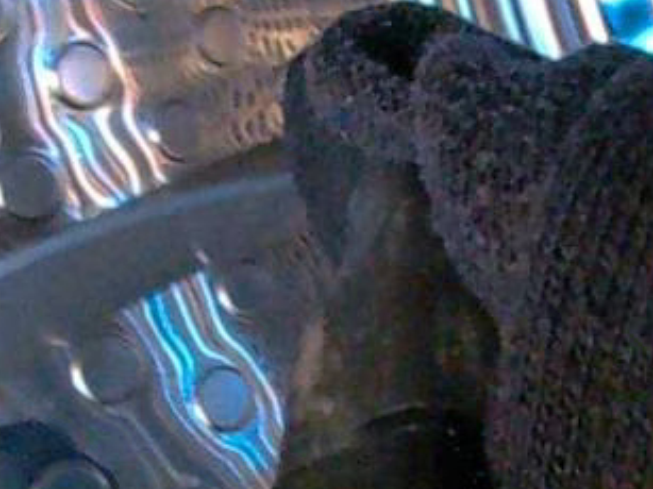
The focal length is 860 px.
Comparing how far the spot at pixel (545, 109) and the spot at pixel (203, 58) are from the camera, the farther is the spot at pixel (203, 58).
Comparing how far the spot at pixel (494, 292) and the spot at pixel (67, 60) are from the camera, the farther is the spot at pixel (67, 60).
Comparing how far the spot at pixel (92, 396) and the spot at pixel (407, 234) are from the camera, the farther is the spot at pixel (92, 396).
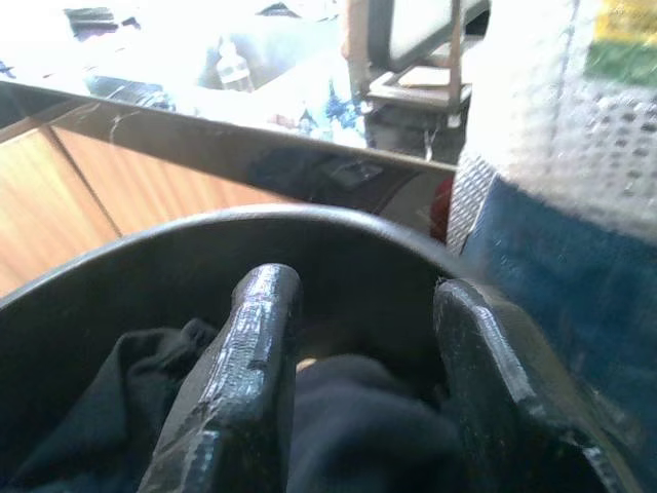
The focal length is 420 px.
Comparing how far the spot at pixel (464, 67) and the spot at pixel (199, 369) are from the camera, the farther is the spot at pixel (464, 67).
Comparing how far the spot at pixel (264, 241) and the spot at pixel (20, 275) are from the camera, the farther is the spot at pixel (20, 275).
Comparing how far the spot at pixel (297, 215) and the spot at pixel (302, 180) are from the camera, the farther is the spot at pixel (302, 180).
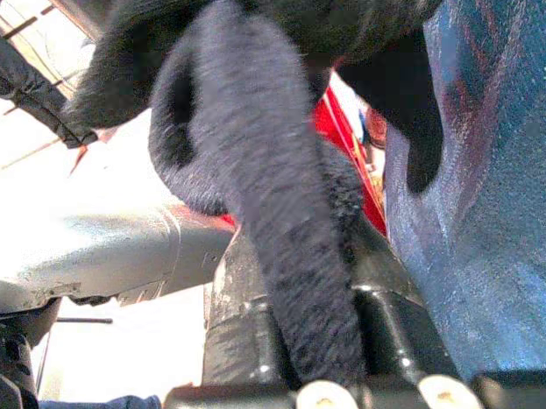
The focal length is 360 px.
Comparing how far the spot at pixel (42, 289) and the spot at pixel (174, 214) are from the camera, the farther is the spot at pixel (174, 214).
Comparing how far the spot at pixel (513, 134) and the spot at pixel (103, 215) are from the camera, the farther is the spot at pixel (103, 215).
Comparing how far the spot at pixel (502, 217) and the spot at pixel (91, 251) are from the camera, the farther is the spot at pixel (91, 251).
